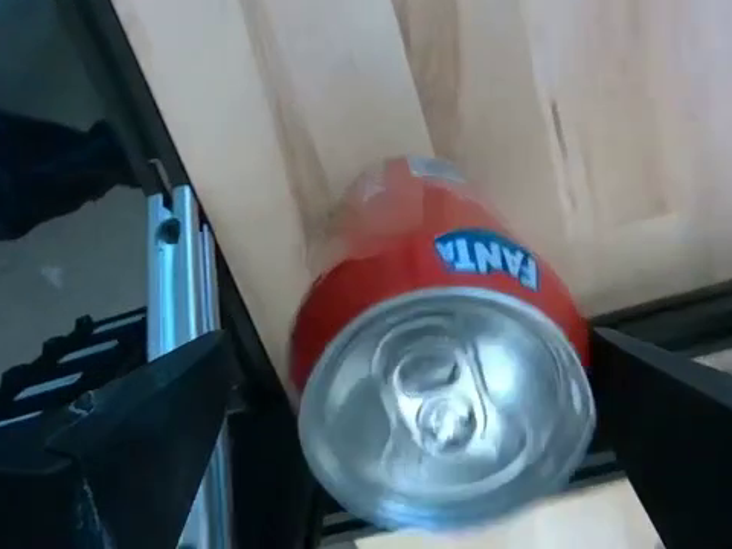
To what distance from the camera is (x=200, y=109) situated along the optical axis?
0.192 m

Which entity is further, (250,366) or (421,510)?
(250,366)

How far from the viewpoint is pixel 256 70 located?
18.6 cm

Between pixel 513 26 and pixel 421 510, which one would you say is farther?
pixel 513 26

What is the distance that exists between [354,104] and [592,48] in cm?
8.9

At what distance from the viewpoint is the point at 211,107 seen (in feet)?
0.629

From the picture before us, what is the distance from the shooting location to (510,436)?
0.092 m

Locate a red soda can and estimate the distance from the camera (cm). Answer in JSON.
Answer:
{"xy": [443, 380], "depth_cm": 8.9}

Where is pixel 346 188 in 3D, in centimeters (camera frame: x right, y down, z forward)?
(-0.8, -3.5, 19.9)

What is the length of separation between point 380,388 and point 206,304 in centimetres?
12.1

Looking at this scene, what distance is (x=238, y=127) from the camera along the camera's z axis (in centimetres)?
19.4

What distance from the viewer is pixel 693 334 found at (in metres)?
0.199

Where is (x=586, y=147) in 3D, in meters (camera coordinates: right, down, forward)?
(0.086, -0.049, 0.191)

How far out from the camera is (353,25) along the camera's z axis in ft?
0.589

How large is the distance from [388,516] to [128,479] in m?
0.052

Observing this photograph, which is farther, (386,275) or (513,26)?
(513,26)

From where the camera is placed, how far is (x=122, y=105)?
19.2cm

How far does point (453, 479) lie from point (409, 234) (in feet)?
0.159
